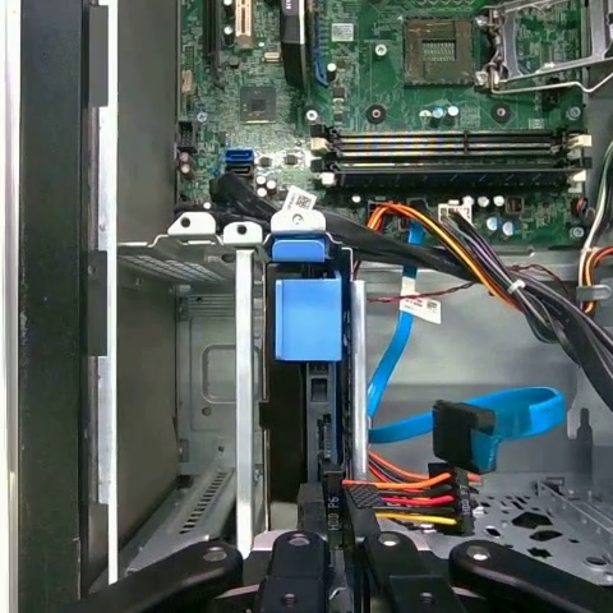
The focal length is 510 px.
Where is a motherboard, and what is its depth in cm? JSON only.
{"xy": [354, 102], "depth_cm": 30.4}
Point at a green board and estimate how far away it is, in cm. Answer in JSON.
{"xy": [351, 26], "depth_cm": 30.6}
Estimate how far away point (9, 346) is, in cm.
32.7
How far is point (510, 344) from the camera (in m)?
0.317
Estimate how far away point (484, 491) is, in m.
0.308
